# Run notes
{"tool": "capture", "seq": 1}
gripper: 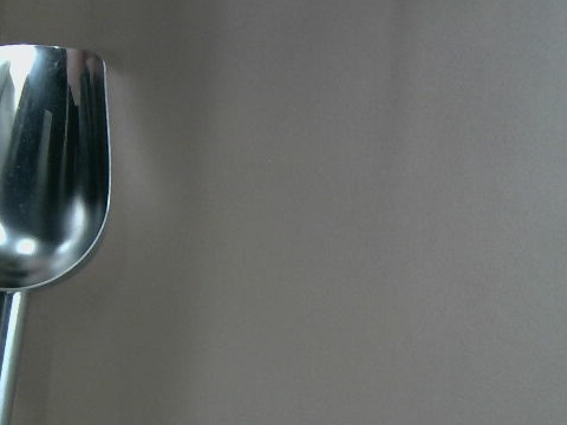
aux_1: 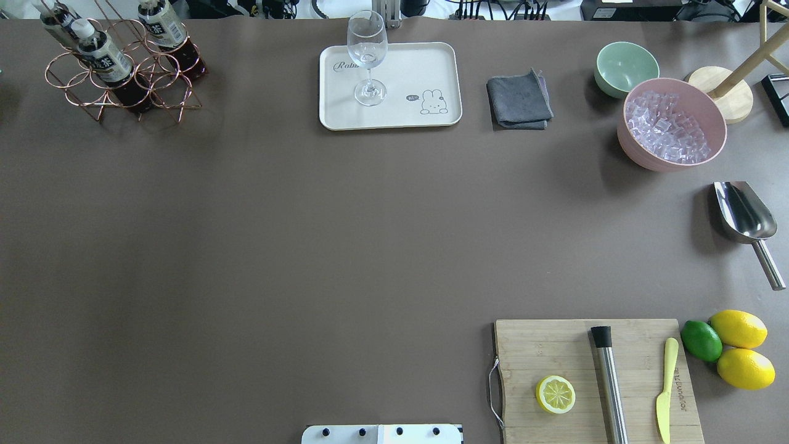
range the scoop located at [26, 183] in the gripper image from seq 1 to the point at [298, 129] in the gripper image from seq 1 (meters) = 0.161
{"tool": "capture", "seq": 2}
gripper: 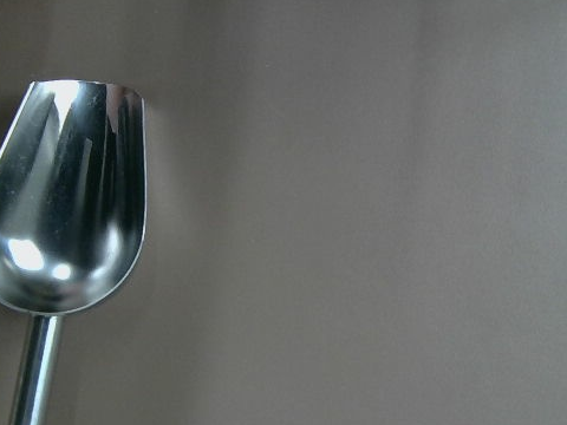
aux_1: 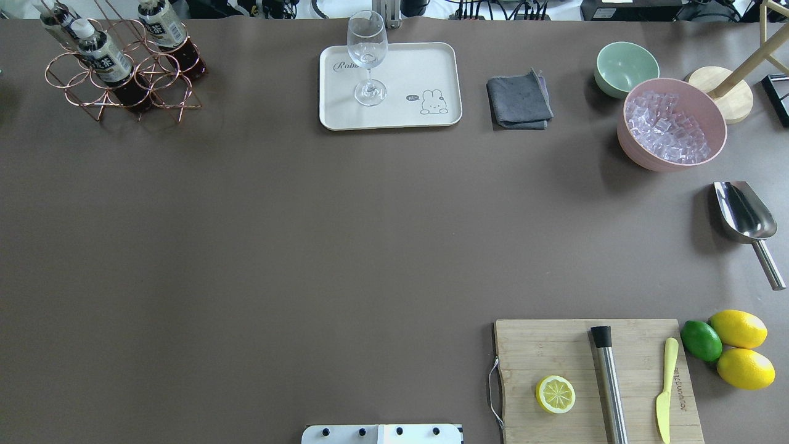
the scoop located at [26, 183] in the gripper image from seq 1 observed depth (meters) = 0.320
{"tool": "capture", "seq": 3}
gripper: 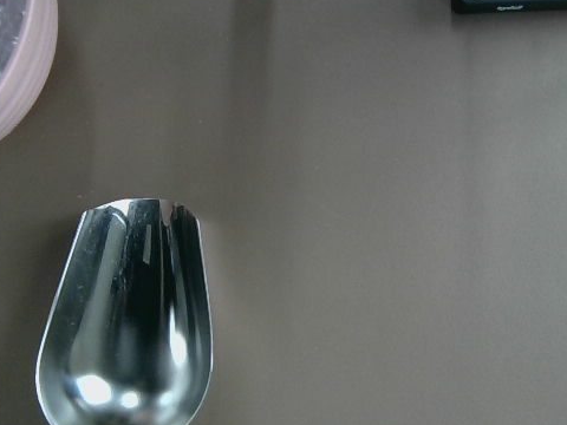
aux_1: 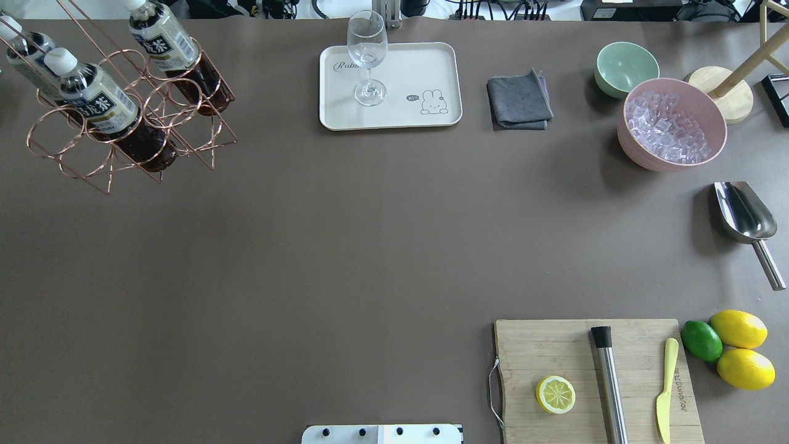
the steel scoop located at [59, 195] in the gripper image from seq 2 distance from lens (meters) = 0.335
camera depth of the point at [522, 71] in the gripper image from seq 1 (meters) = 0.340
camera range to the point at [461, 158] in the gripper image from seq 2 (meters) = 0.354
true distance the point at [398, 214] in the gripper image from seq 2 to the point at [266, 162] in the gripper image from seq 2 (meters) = 0.092
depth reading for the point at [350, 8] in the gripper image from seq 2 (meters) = 0.360
